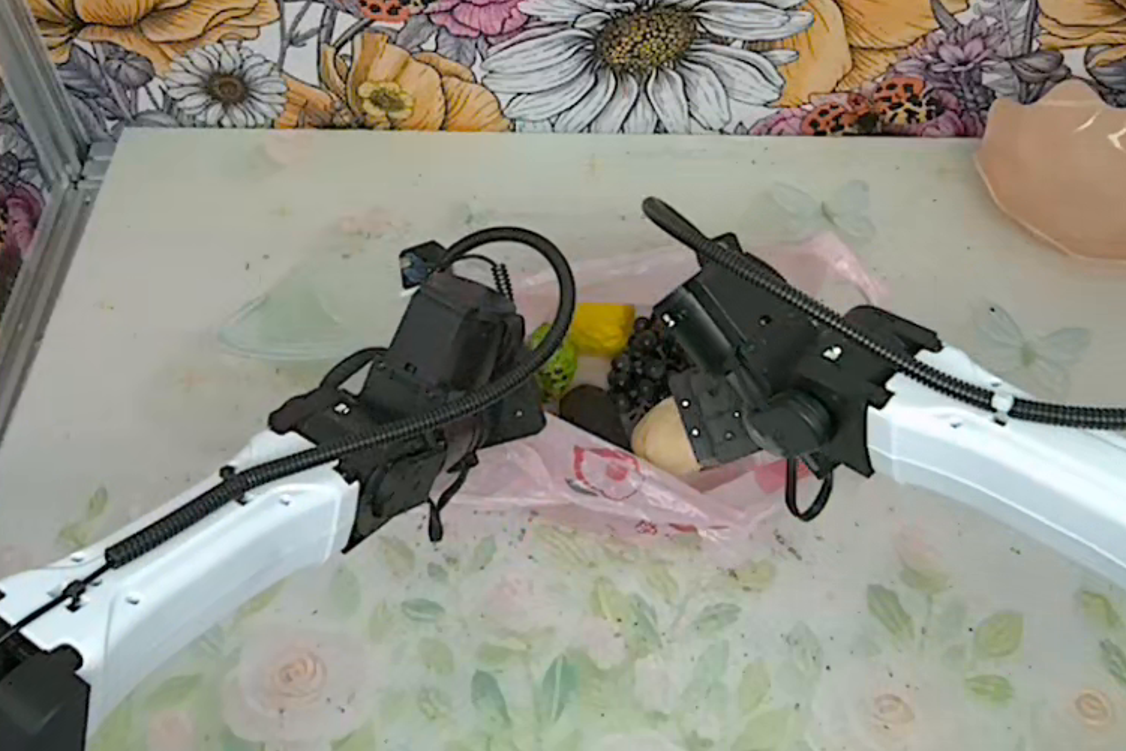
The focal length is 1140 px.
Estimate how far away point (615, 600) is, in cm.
91.5
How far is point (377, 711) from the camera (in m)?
0.861
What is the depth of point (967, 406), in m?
0.559
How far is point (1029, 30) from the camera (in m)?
1.177
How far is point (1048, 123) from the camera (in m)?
1.216
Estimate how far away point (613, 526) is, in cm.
87.5
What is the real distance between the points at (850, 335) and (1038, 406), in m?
0.094
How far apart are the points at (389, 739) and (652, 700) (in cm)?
20.0
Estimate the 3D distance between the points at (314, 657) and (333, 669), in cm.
1.8
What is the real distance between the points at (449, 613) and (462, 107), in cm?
56.1
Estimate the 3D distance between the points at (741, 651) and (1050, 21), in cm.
70.9
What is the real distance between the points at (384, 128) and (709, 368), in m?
0.681
